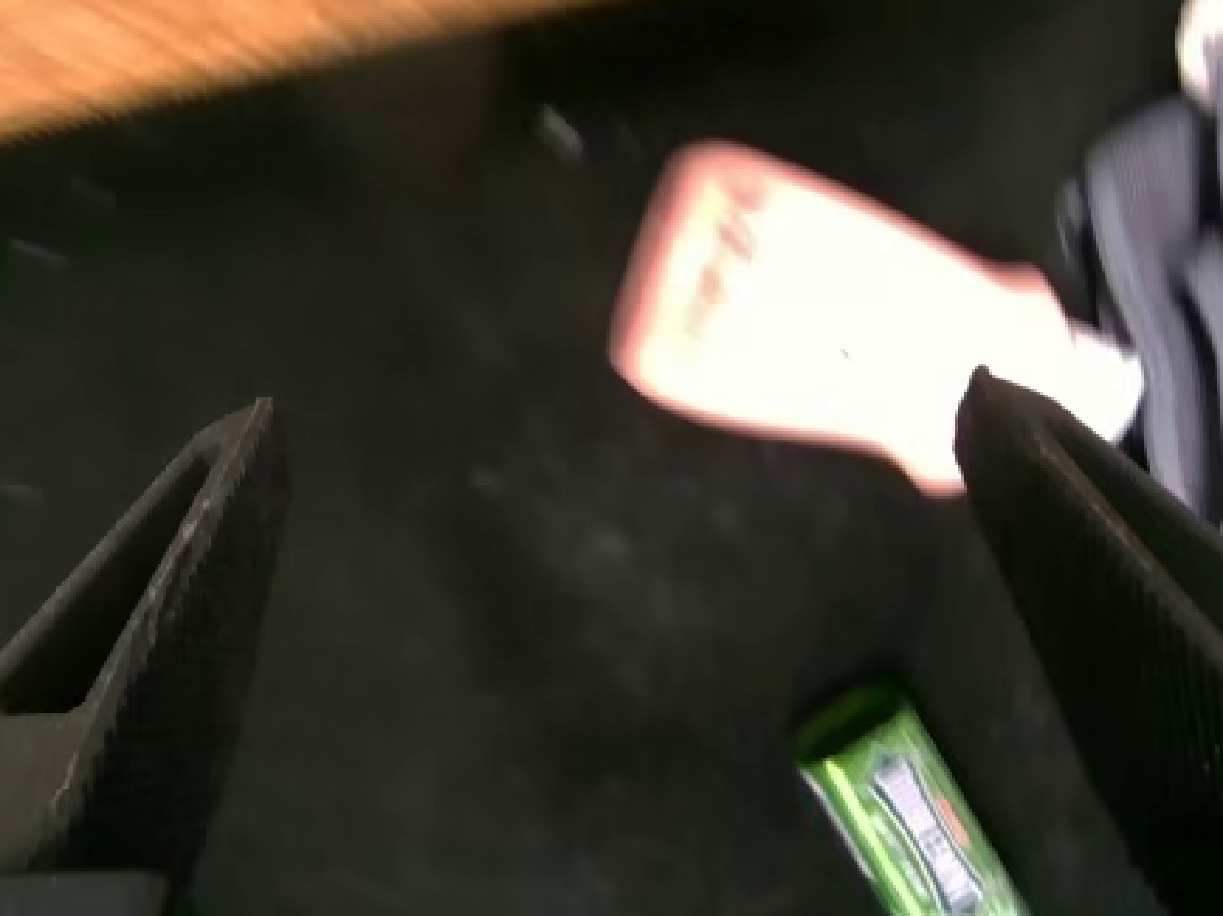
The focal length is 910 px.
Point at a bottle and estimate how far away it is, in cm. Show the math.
Pixel: (835, 325)
Edges: (840, 447), (923, 226)
Apparent size = sqrt((923 - 840)^2 + (447 - 226)^2) = 236 px
Actual size ≈ 5.0 cm
Distance = focal length * actual size / apparent size = 910 * 5.0 / 236 = 19.3 cm
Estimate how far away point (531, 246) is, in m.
0.205
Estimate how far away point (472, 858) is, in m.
0.216
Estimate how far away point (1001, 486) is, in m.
0.110
